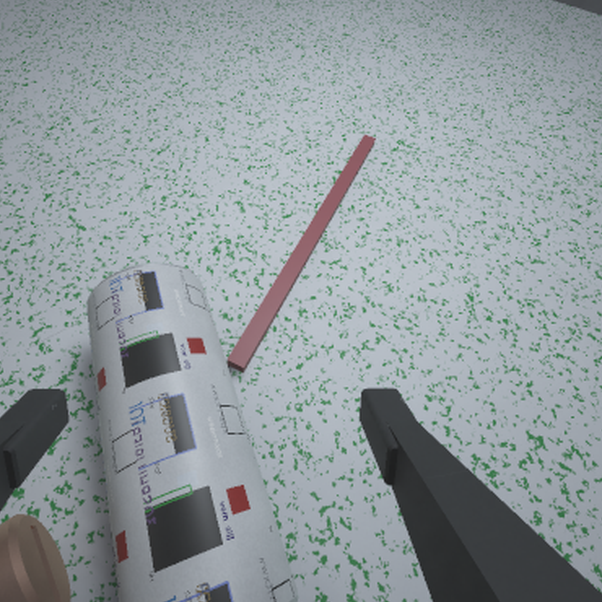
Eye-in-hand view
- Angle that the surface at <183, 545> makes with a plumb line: 85 deg
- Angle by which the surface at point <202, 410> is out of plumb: 63 deg
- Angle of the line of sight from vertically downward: 33 deg
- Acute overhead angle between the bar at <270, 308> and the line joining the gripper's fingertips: 63 deg
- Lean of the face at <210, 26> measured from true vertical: 90 deg
